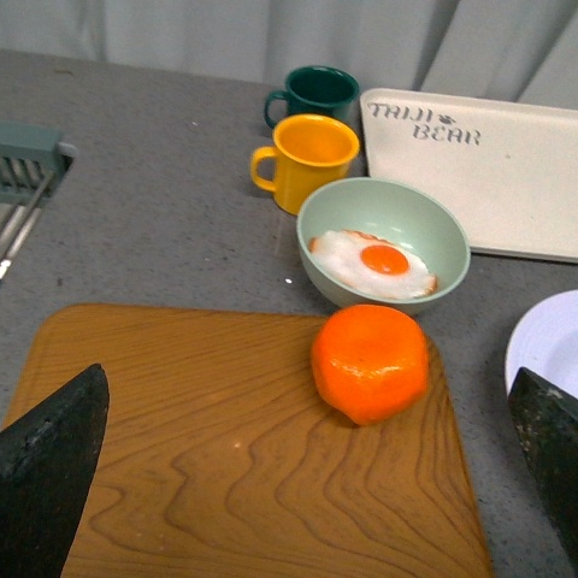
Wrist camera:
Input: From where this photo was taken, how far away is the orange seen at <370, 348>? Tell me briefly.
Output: Roughly 29.4 cm.
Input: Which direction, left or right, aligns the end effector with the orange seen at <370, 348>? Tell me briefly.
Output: Right.
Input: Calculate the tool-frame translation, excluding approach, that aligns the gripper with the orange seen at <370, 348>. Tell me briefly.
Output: Move the gripper 5.7 cm right and 10.8 cm down.
